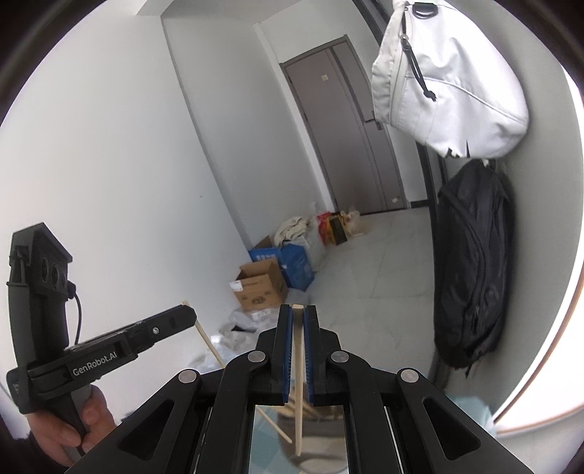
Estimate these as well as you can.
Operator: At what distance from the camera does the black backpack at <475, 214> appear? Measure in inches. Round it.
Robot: 11in or so.
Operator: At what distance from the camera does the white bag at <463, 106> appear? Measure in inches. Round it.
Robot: 7in or so.
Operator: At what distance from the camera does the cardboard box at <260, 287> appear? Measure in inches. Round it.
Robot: 47in or so.
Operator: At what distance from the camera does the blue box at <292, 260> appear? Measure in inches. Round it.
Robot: 56in or so.
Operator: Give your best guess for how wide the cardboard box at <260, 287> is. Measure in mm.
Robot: About 288mm across.
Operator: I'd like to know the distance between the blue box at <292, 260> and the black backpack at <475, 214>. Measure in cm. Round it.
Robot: They're about 119cm apart.
